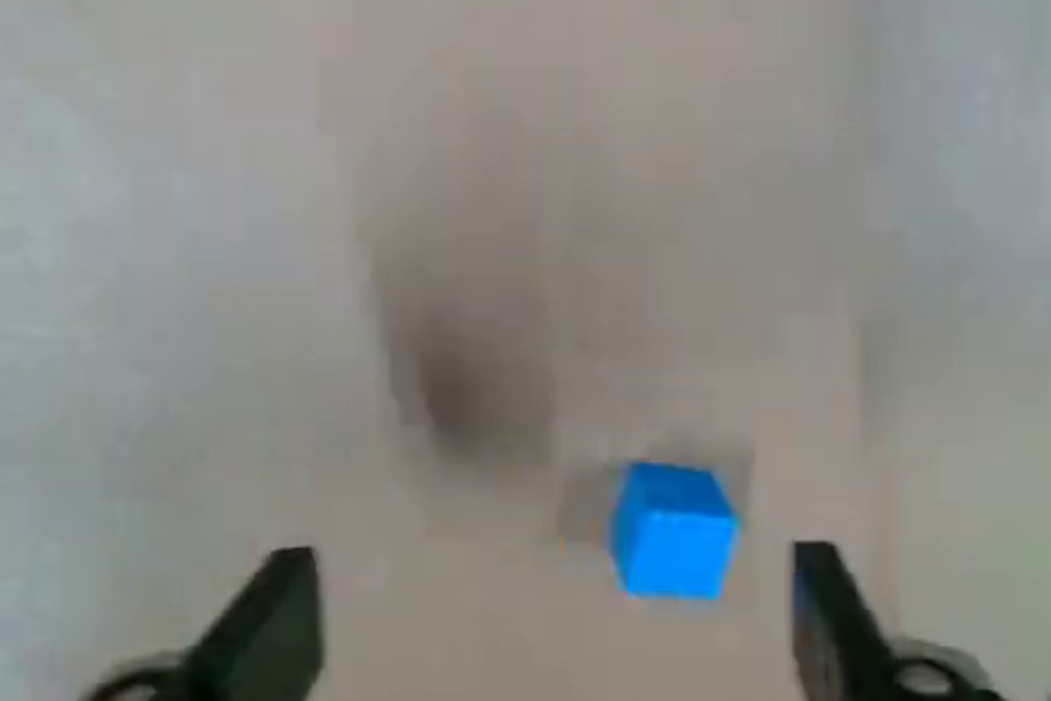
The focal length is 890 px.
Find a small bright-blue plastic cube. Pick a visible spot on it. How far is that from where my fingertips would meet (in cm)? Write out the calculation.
Where the fingertips would meet: pixel (563, 557), depth ~ 15.6 cm
Small bright-blue plastic cube: pixel (672, 516), depth ~ 19.0 cm
Ahead = object depth - fingertip depth = 19.0 - 15.6 = 3.4 cm
Right of the fingertips ~ 2.1 cm
Down from the fingertips ~ 0.3 cm
Total distance = sqrt(ahead**2 + right**2 + down**2) = sqrt(3.4**2 + 2.1**2 + 0.3**2) = 4.0 cm
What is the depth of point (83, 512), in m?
0.187
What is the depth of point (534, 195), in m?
0.181
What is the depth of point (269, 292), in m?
0.179
